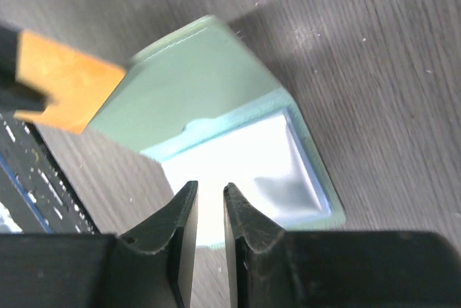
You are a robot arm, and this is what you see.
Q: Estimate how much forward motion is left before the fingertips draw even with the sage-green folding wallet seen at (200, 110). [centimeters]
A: ~3.3 cm.
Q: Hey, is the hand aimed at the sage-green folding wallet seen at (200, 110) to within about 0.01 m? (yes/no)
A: No.
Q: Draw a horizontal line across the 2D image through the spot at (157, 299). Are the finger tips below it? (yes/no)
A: No.
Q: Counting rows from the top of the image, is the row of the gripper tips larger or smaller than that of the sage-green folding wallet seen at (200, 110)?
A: Larger.
